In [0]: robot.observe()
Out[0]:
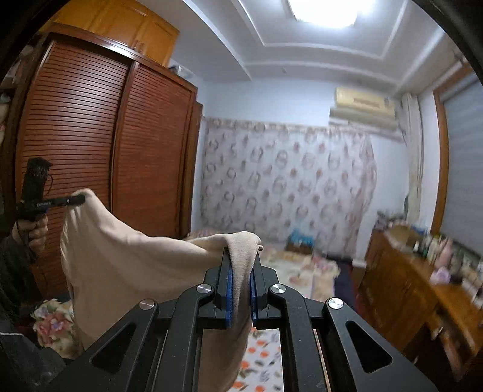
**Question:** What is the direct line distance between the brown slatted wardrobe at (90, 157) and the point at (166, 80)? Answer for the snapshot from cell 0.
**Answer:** Roughly 0.82 meters.

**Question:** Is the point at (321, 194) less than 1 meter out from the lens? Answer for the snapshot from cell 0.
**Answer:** Nope.

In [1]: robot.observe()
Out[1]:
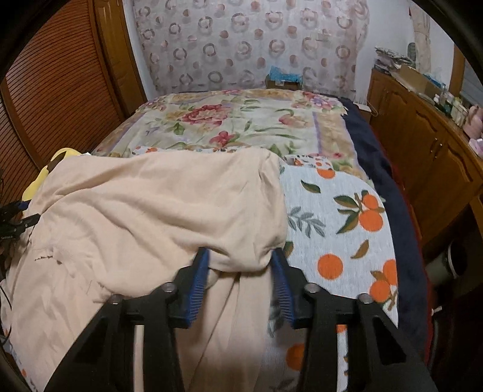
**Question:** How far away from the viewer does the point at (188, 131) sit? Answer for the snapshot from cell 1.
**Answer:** Roughly 0.83 meters.

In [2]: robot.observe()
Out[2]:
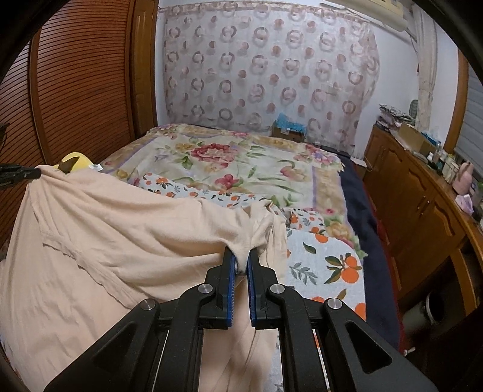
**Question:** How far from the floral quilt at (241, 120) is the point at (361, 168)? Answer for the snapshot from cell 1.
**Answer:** Roughly 0.58 meters.

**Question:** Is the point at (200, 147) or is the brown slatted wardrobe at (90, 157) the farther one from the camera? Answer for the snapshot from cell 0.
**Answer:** The point at (200, 147).

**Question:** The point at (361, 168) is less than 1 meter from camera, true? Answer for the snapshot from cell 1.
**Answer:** Yep.

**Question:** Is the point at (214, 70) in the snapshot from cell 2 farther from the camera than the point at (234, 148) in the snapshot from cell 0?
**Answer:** Nope.

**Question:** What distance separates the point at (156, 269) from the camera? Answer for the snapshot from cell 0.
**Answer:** Roughly 0.13 meters.

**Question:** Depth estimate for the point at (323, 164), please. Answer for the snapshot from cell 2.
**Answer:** Roughly 1.10 meters.

